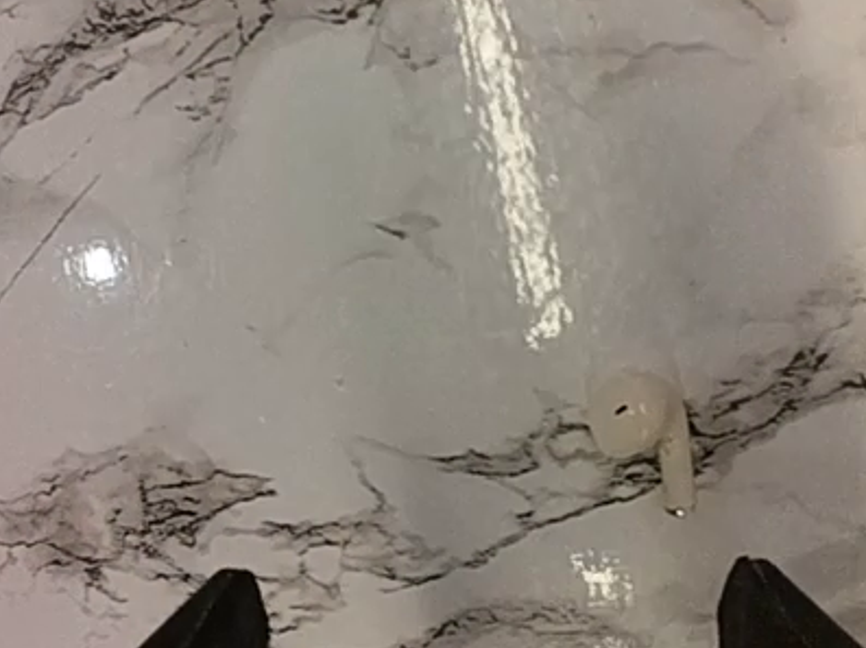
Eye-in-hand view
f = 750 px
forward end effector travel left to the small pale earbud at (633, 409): 1.9 inches
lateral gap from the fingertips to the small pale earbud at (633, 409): 1.0 inches right
